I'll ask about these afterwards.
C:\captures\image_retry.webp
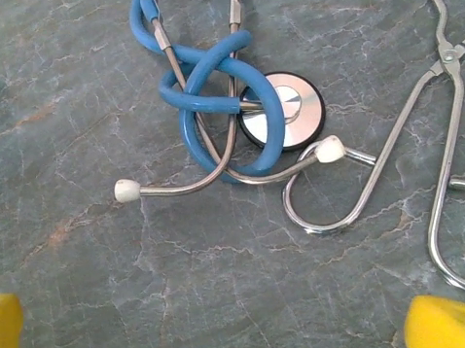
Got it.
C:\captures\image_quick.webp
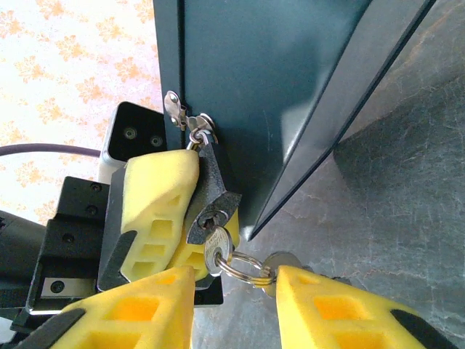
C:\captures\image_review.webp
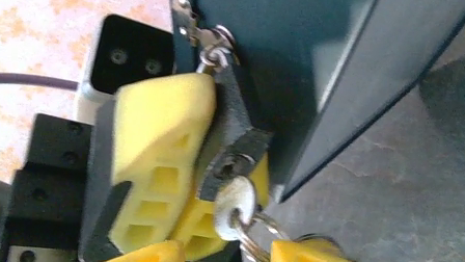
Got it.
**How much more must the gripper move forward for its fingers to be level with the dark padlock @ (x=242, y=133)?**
~2.6 centimetres

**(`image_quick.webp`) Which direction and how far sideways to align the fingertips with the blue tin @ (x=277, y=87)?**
right by 1.3 centimetres

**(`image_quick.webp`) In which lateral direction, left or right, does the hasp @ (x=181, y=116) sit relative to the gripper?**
left

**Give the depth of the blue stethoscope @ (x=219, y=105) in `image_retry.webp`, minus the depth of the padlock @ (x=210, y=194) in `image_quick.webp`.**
8.7 centimetres

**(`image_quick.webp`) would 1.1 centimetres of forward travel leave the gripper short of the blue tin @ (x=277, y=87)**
yes

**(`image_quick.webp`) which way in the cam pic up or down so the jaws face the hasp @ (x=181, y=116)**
up

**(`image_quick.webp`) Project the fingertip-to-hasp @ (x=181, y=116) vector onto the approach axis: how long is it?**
~7.1 centimetres

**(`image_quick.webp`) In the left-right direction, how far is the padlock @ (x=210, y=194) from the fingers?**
left by 0.9 centimetres

